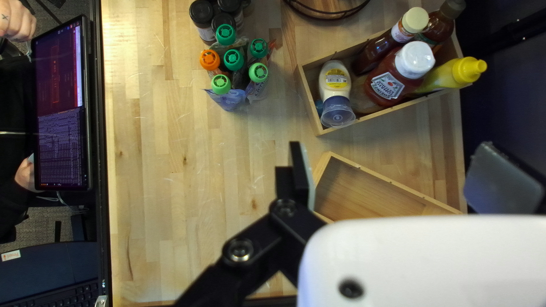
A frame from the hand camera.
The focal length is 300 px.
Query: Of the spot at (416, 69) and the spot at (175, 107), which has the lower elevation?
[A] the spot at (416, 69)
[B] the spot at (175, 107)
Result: [B] the spot at (175, 107)
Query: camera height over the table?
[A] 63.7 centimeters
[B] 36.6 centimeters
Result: [A] 63.7 centimeters
